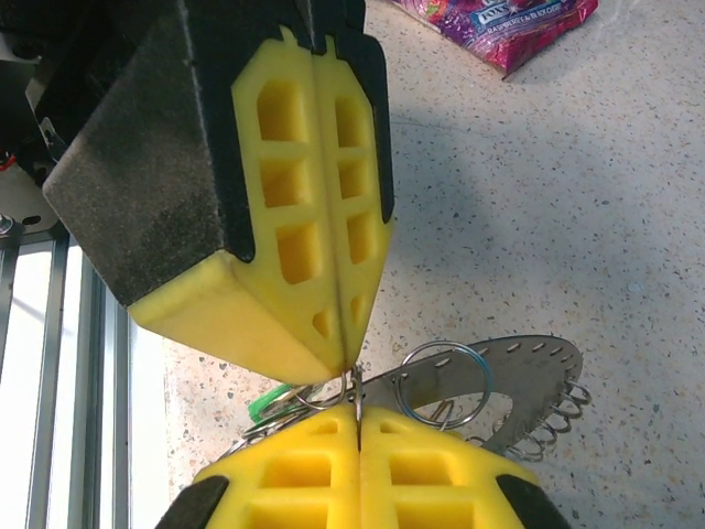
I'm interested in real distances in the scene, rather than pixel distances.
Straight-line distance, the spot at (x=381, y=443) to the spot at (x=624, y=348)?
It's about 22.8 cm.
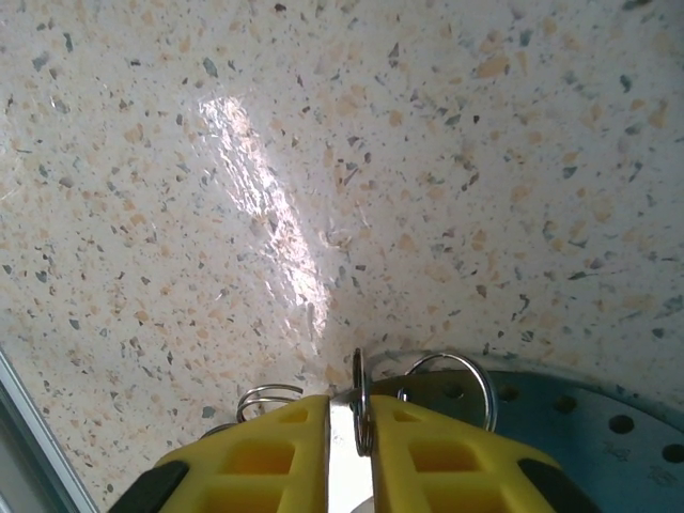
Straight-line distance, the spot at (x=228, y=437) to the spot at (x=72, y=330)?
It's about 8.0 cm.
